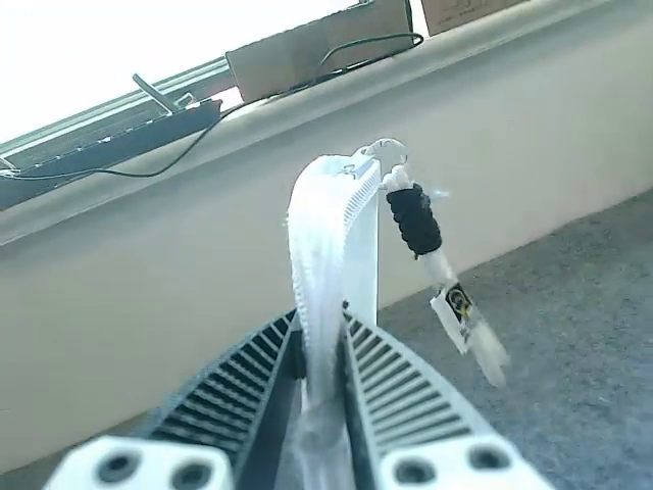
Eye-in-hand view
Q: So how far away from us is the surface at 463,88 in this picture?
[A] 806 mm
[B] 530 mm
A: B
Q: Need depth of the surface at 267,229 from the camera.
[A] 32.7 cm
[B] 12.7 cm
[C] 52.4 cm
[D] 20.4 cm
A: C
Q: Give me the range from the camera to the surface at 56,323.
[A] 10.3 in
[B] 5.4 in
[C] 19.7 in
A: C
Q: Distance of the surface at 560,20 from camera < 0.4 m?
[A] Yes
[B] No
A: B
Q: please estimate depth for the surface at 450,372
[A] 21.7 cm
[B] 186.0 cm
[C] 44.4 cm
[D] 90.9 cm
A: C
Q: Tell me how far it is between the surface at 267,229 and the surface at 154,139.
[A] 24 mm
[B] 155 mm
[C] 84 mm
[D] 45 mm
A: B
